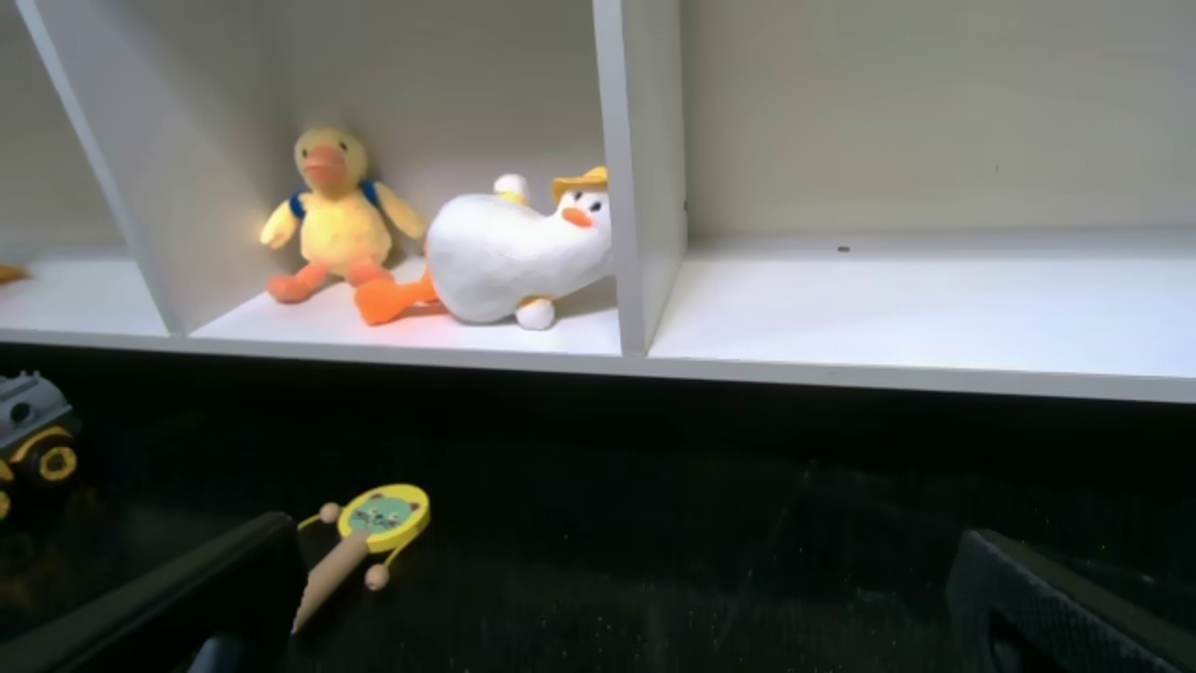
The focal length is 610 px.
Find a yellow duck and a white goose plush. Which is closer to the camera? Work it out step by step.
Yellow duck: pixel (346, 236), depth: about 44.8 cm
White goose plush: pixel (516, 258), depth: about 34.3 cm
Compare the depths: 34.3 < 44.8
Closer: white goose plush
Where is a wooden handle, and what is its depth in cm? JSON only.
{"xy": [350, 550], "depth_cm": 31.5}
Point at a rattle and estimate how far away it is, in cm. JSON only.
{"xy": [380, 520], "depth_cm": 33.7}
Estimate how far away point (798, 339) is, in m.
0.32
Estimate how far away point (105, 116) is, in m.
0.35
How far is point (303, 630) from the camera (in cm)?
29.2
